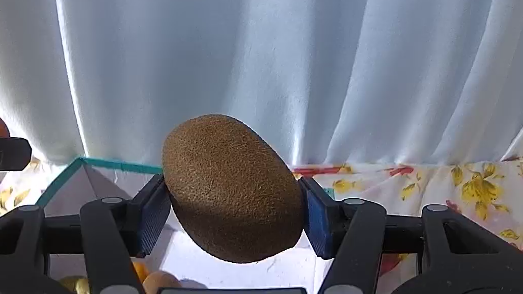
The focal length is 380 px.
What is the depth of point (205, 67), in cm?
45.0
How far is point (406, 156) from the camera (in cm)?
51.0
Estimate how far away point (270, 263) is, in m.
0.40
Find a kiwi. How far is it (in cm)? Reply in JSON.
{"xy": [236, 200], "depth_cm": 11.3}
